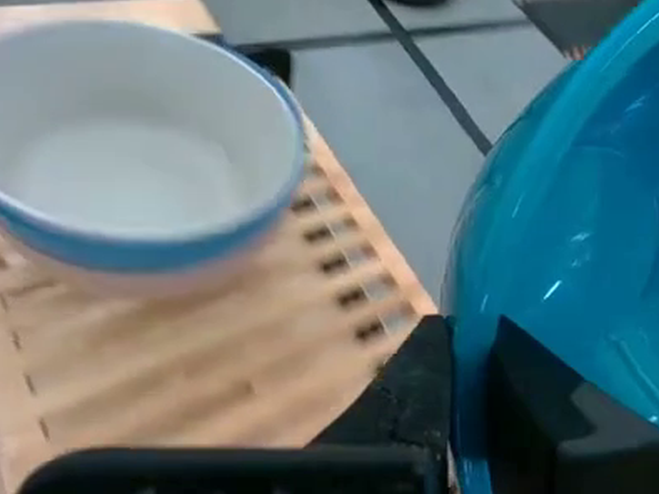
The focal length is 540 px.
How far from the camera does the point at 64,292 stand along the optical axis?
13.16 inches

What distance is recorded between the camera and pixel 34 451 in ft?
0.937

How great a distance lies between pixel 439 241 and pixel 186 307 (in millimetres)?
1419

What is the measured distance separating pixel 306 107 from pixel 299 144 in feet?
5.500

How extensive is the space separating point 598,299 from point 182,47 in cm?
29.6

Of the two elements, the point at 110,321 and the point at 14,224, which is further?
the point at 110,321

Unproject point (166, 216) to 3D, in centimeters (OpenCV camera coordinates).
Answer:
(-9.2, -1.8, 32.3)

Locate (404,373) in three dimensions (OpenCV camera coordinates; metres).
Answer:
(0.011, 0.018, 0.076)

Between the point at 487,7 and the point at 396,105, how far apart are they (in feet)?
3.049

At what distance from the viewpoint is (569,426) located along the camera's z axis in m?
0.059

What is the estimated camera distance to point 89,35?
324 mm

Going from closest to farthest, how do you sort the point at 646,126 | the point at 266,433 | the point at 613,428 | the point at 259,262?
the point at 613,428
the point at 646,126
the point at 266,433
the point at 259,262

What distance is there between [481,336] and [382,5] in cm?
251.4

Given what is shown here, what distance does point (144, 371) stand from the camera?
12.42 inches

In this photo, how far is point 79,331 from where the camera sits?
32.2cm

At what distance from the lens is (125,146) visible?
0.342 m

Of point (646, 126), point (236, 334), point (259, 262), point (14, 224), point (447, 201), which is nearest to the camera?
point (646, 126)

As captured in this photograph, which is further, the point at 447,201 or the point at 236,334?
the point at 447,201

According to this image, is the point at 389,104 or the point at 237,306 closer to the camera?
the point at 237,306

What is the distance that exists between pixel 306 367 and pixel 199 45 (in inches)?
8.31

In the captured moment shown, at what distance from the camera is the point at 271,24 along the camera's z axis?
215.3 cm

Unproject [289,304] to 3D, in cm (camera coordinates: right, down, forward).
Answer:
(-2.5, 3.7, 35.5)

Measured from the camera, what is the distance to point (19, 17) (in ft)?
2.246
